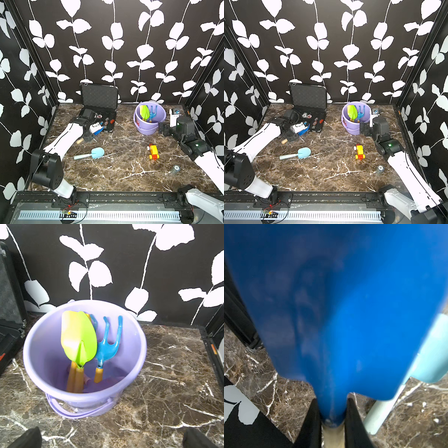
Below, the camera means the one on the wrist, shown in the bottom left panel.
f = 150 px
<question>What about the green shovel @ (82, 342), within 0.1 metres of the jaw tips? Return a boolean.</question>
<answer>false</answer>
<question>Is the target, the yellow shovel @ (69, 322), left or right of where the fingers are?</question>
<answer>left</answer>
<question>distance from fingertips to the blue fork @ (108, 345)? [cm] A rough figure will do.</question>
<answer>about 25 centimetres</answer>
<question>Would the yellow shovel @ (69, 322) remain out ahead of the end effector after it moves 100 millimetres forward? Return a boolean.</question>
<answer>true</answer>
